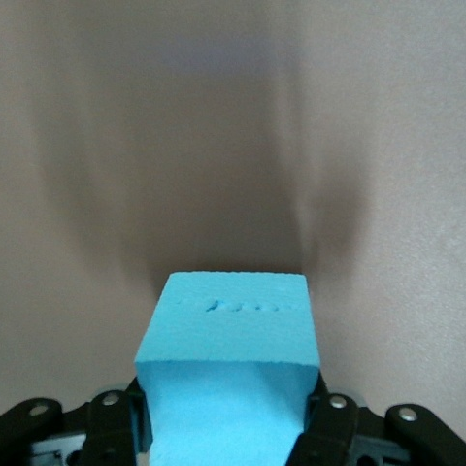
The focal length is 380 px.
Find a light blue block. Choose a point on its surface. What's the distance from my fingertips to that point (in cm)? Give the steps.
Where the fingertips would meet: at (234, 379), depth ≈ 16.4 cm
Light blue block: at (228, 361), depth ≈ 11.5 cm
Ahead = object depth - fingertip depth = 11.5 - 16.4 = -4.9 cm
Right of the fingertips ≈ 0.1 cm
Down from the fingertips ≈ -2.4 cm
Total distance = sqrt(ahead^2 + right^2 + down^2) = sqrt((-4.9)^2 + 0.1^2 + (-2.4)^2) = 5.5 cm
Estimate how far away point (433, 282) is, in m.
0.158
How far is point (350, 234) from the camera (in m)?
0.159
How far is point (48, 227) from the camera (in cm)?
18.7
